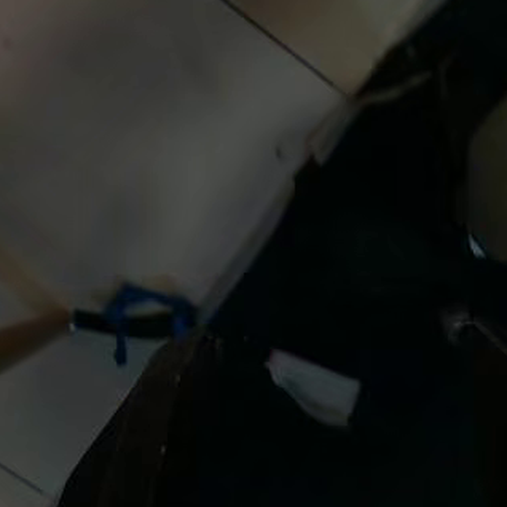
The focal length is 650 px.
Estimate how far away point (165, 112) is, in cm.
53.5
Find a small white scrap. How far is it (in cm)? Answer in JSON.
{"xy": [324, 394], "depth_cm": 56.1}
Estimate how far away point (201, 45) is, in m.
0.524
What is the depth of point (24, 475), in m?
0.599
